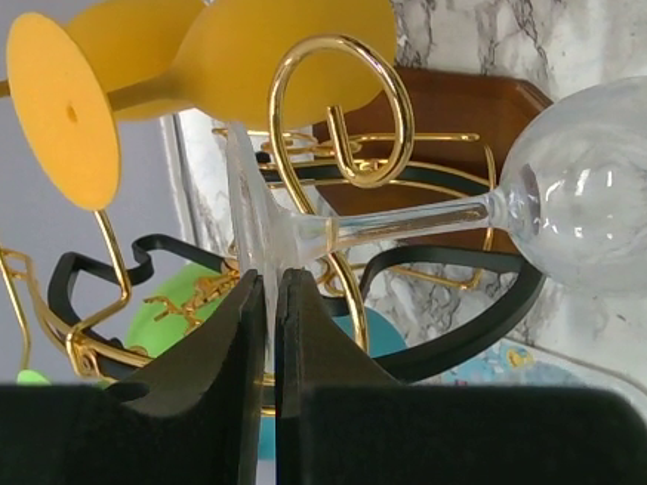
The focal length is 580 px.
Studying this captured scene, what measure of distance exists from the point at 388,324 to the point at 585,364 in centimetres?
14.8

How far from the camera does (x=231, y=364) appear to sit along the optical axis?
0.285ft

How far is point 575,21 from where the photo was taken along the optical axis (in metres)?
0.339

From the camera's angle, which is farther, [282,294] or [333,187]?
[333,187]

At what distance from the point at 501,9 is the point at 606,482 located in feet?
1.258

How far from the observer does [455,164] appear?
40.7 cm

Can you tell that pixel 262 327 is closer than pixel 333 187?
Yes

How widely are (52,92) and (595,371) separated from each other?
38.1cm

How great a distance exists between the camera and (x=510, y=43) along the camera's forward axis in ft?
1.212

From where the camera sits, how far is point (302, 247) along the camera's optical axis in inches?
6.20

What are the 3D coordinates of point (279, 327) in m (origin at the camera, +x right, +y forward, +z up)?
(-0.008, 0.106, -0.015)

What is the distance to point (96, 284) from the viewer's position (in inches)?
25.77

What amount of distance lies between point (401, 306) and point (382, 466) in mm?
490

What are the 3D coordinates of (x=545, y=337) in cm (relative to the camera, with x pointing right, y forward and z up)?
(16.2, 43.1, -6.9)

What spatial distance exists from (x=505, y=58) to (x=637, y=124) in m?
0.236

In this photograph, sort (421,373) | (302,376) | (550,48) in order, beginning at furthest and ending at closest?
(550,48) > (421,373) > (302,376)

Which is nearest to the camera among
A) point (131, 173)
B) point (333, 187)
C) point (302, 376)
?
point (302, 376)

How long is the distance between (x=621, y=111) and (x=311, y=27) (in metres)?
0.143

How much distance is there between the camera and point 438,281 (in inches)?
18.28

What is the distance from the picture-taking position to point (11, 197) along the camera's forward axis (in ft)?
1.858

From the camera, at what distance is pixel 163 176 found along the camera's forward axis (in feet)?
2.262

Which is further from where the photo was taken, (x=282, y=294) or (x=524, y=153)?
(x=524, y=153)

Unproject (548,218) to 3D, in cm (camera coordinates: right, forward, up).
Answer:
(6.3, 16.3, 0.7)
